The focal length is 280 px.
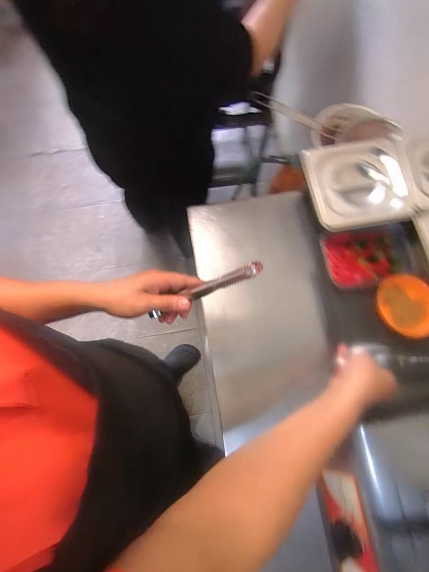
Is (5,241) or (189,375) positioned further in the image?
(5,241)

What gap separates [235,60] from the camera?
606 mm

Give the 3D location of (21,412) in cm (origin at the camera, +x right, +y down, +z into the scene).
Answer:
(-14.1, 9.2, 20.2)

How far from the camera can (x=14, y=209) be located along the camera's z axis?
1.805m

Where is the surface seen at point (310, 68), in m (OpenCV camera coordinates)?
(0.402, -0.909, 1.155)

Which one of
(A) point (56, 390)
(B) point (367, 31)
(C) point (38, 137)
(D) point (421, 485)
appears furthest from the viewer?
(C) point (38, 137)

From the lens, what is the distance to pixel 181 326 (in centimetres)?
148.8

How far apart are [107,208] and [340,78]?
52.76 inches

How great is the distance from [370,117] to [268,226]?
381 millimetres

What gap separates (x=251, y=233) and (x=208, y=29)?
0.388 m

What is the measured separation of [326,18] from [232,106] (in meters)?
0.405

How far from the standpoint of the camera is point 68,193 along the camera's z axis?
176.6 centimetres

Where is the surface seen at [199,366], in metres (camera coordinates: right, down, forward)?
(-0.078, 0.409, 1.410)

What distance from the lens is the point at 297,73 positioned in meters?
1.188

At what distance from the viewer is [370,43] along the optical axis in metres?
0.990

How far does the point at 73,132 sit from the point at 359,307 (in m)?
2.124

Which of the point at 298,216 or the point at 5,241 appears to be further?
the point at 5,241

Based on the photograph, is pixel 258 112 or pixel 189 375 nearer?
pixel 258 112

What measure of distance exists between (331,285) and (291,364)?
0.577 ft

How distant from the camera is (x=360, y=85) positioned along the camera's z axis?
115.6 cm

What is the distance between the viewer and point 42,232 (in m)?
1.711

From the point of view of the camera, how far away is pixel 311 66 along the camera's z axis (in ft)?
3.752

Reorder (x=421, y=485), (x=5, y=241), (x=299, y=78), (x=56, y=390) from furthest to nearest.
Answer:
1. (x=5, y=241)
2. (x=299, y=78)
3. (x=421, y=485)
4. (x=56, y=390)
